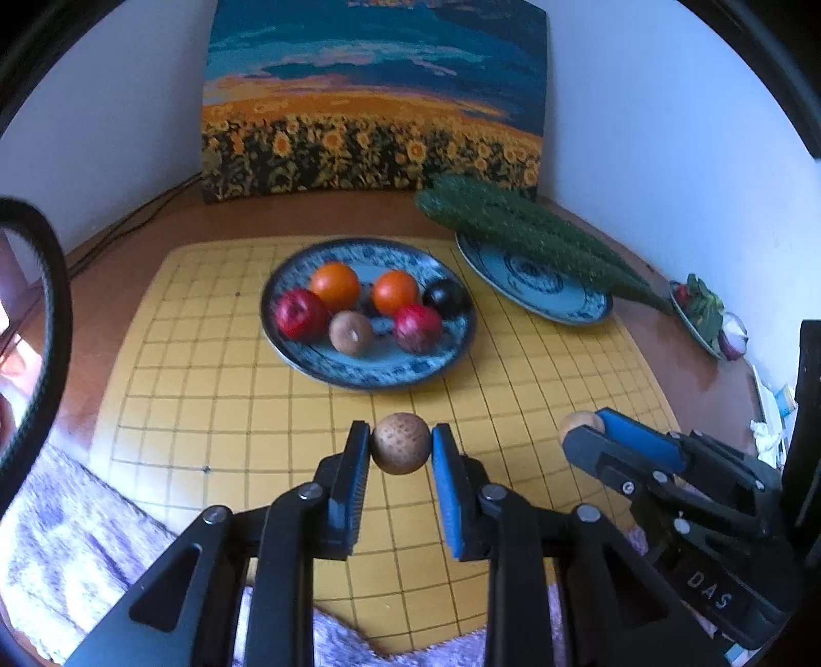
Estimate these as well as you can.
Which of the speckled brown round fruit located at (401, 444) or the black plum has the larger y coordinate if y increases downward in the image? the speckled brown round fruit
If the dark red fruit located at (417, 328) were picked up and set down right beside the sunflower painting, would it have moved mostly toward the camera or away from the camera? away from the camera
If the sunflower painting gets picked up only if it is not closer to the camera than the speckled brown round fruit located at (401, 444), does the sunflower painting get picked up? yes
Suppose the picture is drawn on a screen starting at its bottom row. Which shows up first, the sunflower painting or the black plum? the black plum
